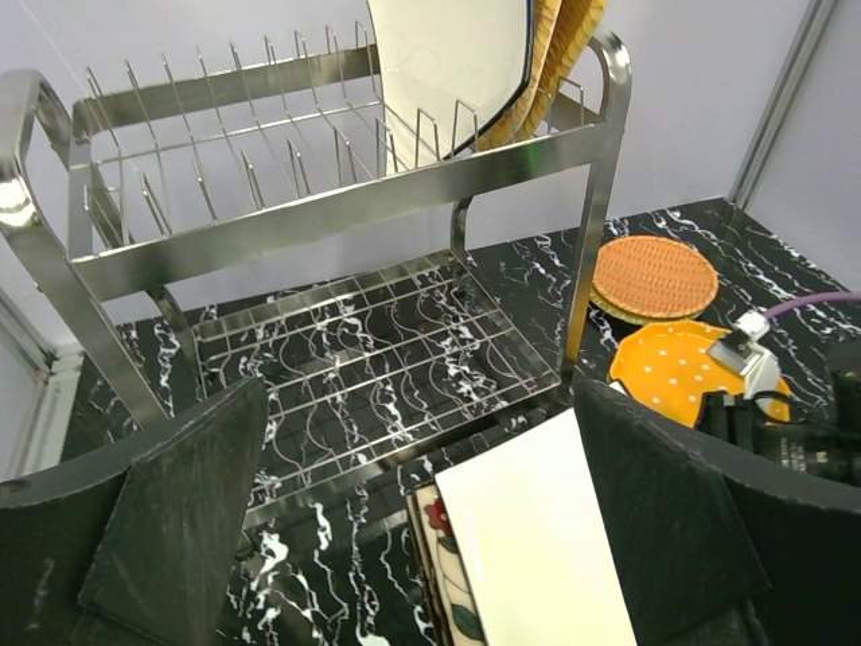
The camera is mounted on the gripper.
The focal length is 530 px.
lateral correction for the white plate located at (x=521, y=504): Right
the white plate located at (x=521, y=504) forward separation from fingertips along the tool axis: 12.5 cm
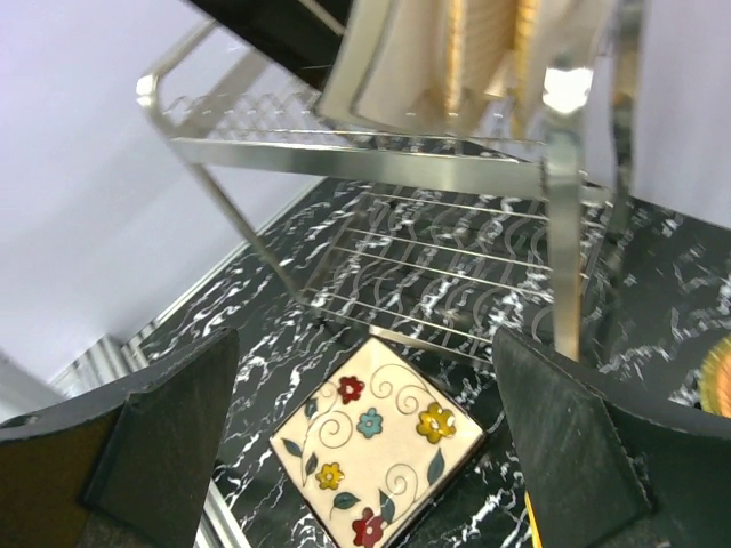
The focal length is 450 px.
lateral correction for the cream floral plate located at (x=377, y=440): Right
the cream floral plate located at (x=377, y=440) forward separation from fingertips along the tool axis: 12.5 cm
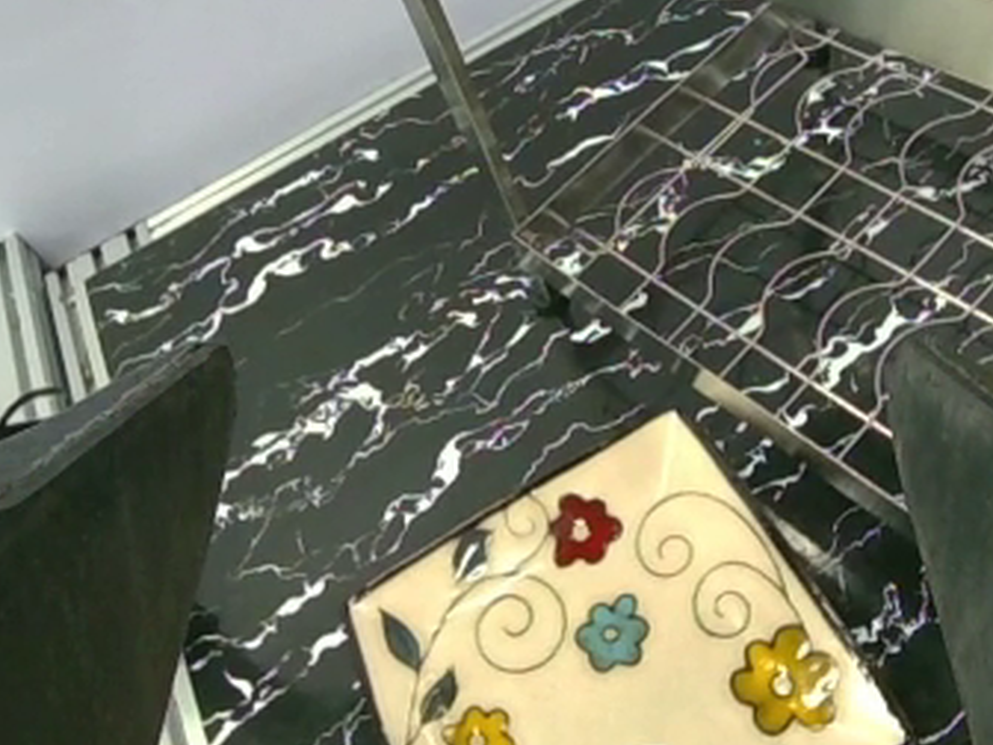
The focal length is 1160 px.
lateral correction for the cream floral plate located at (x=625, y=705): Right
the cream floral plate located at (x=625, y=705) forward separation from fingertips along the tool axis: 9.1 cm
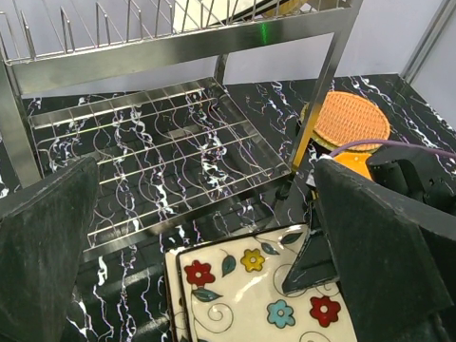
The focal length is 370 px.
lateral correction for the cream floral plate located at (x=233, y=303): Right
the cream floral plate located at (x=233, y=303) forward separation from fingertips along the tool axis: 5.6 cm
